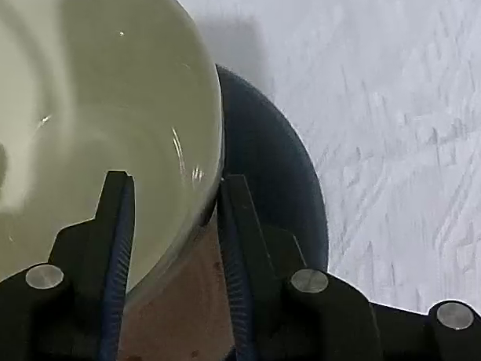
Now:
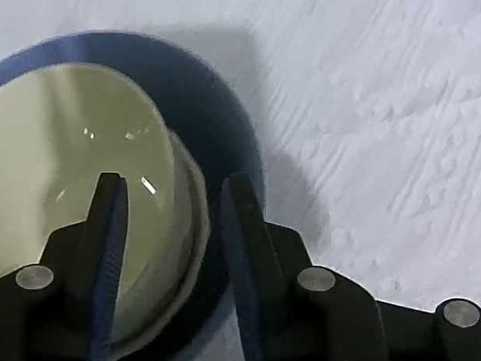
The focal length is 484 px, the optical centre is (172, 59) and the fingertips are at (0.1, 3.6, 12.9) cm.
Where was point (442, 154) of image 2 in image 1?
out of view
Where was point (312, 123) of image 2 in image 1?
[353, 147]
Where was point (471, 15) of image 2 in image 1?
out of view
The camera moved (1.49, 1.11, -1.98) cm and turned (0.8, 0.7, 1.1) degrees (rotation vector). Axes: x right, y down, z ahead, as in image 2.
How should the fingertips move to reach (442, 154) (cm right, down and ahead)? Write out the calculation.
Match in image 1: out of view, so can't triangulate
Depth by eye ≈ 21.6 cm
Right of the camera ≈ 13.7 cm
Down from the camera ≈ 4.8 cm
From the fingertips = (right, down, depth) − fingertips = (13.7, 4.8, 21.6) − (0.1, 3.6, 12.9) = (13.6, 1.2, 8.7) cm
Would closing now pinch that exact spot? no
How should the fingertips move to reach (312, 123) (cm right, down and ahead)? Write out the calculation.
Match in image 1: (353, 147)
Lens distortion: too large to triangulate
Depth by eye ≈ 25.2 cm
Right of the camera ≈ 7.5 cm
Down from the camera ≈ 3.5 cm
From the fingertips = (right, down, depth) − fingertips = (7.5, 3.5, 25.2) − (0.1, 3.6, 12.9) = (7.4, -0.1, 12.3) cm
Would closing now pinch that exact spot? no
